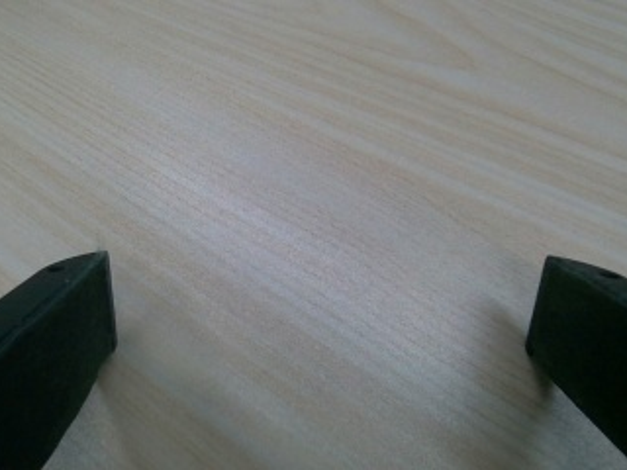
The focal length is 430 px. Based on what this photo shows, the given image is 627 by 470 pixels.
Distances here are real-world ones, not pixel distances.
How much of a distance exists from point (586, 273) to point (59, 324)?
0.088m

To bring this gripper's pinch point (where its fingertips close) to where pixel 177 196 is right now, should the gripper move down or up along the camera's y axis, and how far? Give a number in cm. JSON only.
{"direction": "up", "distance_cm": 1.9}

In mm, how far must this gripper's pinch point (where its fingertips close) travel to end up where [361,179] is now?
29

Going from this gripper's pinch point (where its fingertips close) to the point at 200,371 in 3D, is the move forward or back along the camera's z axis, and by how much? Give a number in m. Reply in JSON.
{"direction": "back", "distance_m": 0.017}

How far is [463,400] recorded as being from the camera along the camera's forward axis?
0.097 metres

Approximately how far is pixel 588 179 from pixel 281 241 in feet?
0.290

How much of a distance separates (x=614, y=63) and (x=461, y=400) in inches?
4.84

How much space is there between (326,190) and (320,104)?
31 mm

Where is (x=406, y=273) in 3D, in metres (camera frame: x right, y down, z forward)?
(0.023, 0.010, 0.109)

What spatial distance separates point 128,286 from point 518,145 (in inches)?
4.55

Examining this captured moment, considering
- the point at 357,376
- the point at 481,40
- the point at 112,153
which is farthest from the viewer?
the point at 481,40

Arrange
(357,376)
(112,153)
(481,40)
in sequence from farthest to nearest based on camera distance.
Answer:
(481,40) → (112,153) → (357,376)

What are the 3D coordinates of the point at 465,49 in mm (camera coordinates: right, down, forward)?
(50, -61, 145)

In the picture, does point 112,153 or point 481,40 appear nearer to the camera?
point 112,153

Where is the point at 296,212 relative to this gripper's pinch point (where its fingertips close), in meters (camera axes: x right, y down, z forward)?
(-0.004, -0.015, 0.002)

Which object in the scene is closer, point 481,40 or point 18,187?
point 18,187

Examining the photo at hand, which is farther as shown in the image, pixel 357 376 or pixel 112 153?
pixel 112 153

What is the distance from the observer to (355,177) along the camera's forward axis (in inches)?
4.75

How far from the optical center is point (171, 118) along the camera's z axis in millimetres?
125

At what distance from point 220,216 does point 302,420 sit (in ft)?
0.179

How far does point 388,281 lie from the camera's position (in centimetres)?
10.8

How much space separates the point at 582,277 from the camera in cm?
7.7

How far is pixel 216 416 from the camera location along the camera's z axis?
0.301 ft

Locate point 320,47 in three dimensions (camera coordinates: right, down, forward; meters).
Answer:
(0.002, -0.062, 0.142)

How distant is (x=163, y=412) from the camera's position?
9.1 cm

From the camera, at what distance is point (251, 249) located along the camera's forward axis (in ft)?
0.357

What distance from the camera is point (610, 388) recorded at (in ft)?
0.237
